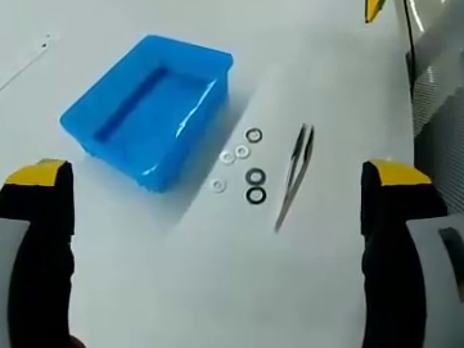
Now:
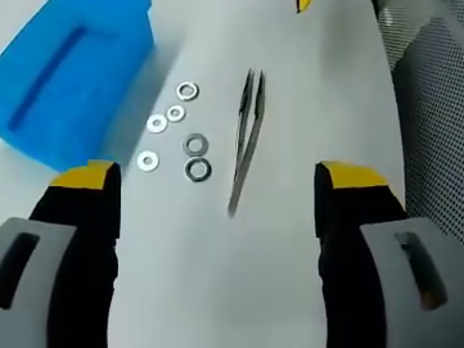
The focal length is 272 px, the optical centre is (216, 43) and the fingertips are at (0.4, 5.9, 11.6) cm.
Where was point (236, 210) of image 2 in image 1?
[281, 228]
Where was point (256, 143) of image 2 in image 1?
[302, 180]
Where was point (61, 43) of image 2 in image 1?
[144, 79]
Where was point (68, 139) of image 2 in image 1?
[154, 161]
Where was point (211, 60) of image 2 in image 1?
[273, 111]
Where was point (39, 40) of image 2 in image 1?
[128, 76]
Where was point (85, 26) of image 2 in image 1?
[167, 68]
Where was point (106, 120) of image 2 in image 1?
[186, 150]
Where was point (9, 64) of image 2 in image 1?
[102, 92]
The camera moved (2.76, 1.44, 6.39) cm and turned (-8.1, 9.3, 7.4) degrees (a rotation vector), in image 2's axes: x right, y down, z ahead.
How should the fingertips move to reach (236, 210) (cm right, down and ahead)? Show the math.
Match in image 1: (281, 228)
Lens distortion: too large to triangulate
Depth ~ 15.2 cm
Right of the camera ~ 1.3 cm
Down from the camera ~ 10.9 cm
Offset = (right, down, depth) - fingertips = (1.3, 10.9, 15.2) - (0.4, 5.9, 11.6) = (0.9, 5.0, 3.6) cm
If I closed now, would that point be between the fingertips? no
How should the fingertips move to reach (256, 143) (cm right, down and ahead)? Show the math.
Match in image 1: (302, 180)
Lens distortion: too large to triangulate
Depth ~ 18.8 cm
Right of the camera ~ 2.9 cm
Down from the camera ~ 7.3 cm
Offset = (right, down, depth) - fingertips = (2.9, 7.3, 18.8) - (0.4, 5.9, 11.6) = (2.5, 1.4, 7.2) cm
If I closed now, would that point be between the fingertips? no
